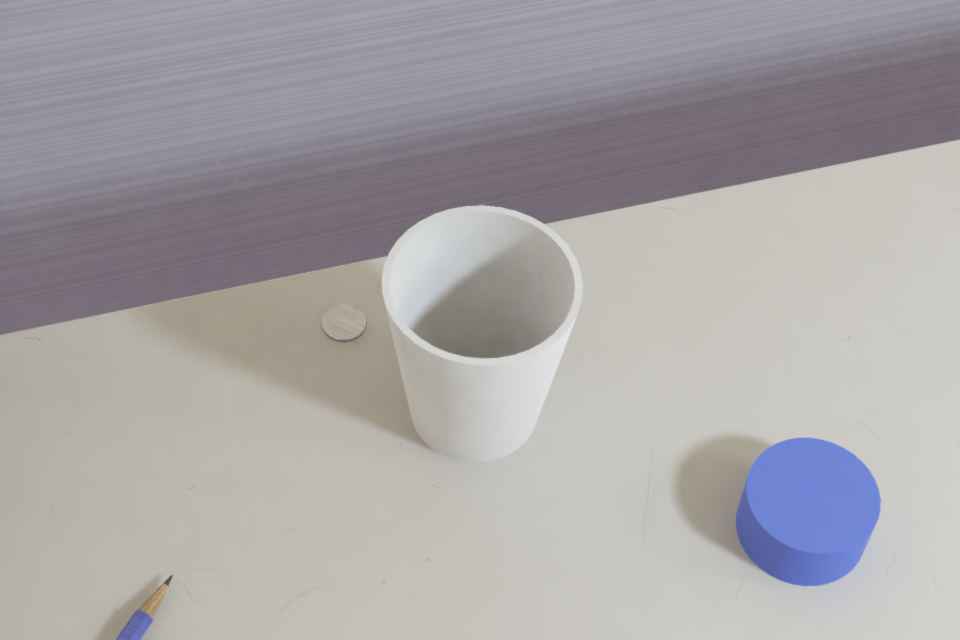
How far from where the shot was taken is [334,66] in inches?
45.13

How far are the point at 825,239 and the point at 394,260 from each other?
0.754 ft

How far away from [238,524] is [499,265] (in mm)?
147

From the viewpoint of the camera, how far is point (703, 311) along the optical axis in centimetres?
76.0

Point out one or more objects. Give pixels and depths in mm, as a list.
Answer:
- cup (482, 312): 717 mm
- coin (343, 323): 746 mm

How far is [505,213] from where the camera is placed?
0.676m

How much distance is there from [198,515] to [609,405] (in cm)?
17.7

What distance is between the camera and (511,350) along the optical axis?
72.6 centimetres

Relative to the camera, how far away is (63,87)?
42.98 inches

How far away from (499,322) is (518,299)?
0.062 ft

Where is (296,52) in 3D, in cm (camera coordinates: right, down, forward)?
(-12.0, -17.5, 112.6)

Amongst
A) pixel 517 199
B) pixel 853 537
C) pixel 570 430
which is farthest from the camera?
pixel 517 199

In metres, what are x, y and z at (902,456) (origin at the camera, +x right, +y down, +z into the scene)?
(0.177, 0.057, 0.719)

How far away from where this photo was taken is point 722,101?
1.293 meters

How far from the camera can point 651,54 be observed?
1.228 m

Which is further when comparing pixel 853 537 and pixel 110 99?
pixel 110 99

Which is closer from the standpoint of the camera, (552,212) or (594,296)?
(594,296)

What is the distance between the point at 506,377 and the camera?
64.4cm
